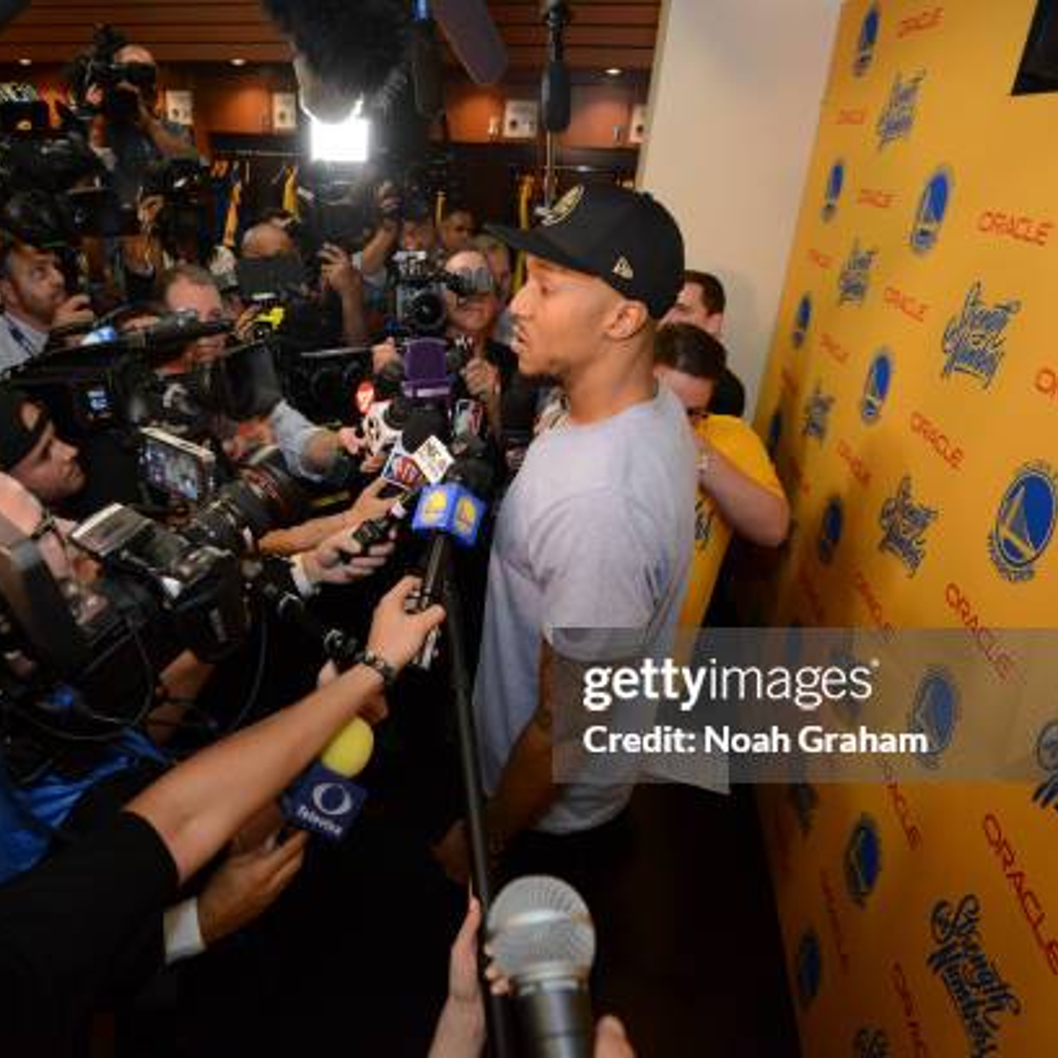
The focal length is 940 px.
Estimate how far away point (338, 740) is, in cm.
113.5
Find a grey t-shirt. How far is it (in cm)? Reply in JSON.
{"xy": [584, 571], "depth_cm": 119.4}
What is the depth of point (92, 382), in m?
1.355
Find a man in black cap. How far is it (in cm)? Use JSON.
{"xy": [582, 530], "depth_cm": 120.4}
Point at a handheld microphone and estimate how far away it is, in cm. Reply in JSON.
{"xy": [444, 530], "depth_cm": 124.0}
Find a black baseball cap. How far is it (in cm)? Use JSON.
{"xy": [610, 242], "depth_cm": 127.6}
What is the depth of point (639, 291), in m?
1.281
